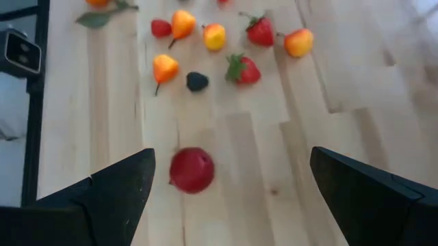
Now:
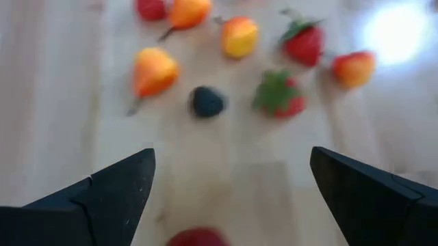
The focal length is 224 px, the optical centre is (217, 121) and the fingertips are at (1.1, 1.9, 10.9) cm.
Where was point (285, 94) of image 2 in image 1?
[240, 68]
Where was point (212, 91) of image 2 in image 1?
[198, 74]
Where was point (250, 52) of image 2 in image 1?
[224, 44]
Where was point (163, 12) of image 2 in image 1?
[170, 30]
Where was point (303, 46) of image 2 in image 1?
[256, 34]
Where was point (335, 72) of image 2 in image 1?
[285, 47]
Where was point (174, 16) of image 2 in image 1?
[173, 31]
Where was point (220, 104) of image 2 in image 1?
[205, 82]
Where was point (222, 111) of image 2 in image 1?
[207, 85]
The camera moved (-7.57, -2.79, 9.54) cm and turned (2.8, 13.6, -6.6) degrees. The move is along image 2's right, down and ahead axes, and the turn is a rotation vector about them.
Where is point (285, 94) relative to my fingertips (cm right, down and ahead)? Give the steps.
Same point in image 1: (240, 68)
Lens distortion: small
Without the rotation = (240, 68) rotated by (-2.8, -13.6, 6.6) degrees = (192, 79)
Disparity in x = 192 - 285 = -93 px
Pixels from centre = 192 - 217 = -25 px
Depth = (focal length * move right - pixels from centre * move ahead) / disparity = (224 * (-7.57) - (-25) * 9.54) / (-93) = (-1695.68 - (-238.5)) / (-93) = -1457.18 / (-93) = 15.7 cm
Right of the camera = (x - centre x) * depth / focal length = (285 - 217) * 15.7 / 224 = 4.8 cm
Down from the camera = (y - centre y) * depth / focal length = (94 - 121) * 15.7 / 224 = -1.9 cm
From the fingertips = (right, down, depth) - fingertips = (4.8, -1.9, 15.7) - (1.1, 1.9, 10.9) = (3.7, -3.8, 4.8) cm
Is that point where the fingertips would close? no
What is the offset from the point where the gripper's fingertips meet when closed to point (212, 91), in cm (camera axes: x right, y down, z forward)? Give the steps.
Same point in image 1: (198, 74)
Lens distortion: small
Without the rotation = (198, 74) rotated by (-2.8, -13.6, 6.6) degrees = (148, 78)
Disparity in x = 148 - 212 = -64 px
Pixels from centre = 148 - 217 = -69 px
Depth = (focal length * move right - pixels from centre * move ahead) / disparity = (224 * (-7.57) - (-69) * 9.54) / (-64) = (-1695.68 - (-658.26)) / (-64) = -1037.42 / (-64) = 16.2 cm
Right of the camera = (x - centre x) * depth / focal length = (212 - 217) * 16.2 / 224 = -0.4 cm
Down from the camera = (y - centre y) * depth / focal length = (91 - 121) * 16.2 / 224 = -2.2 cm
From the fingertips = (right, down, depth) - fingertips = (-0.4, -2.2, 16.2) - (1.1, 1.9, 10.9) = (-1.5, -4.1, 5.3) cm
Is that point where the fingertips would close? no
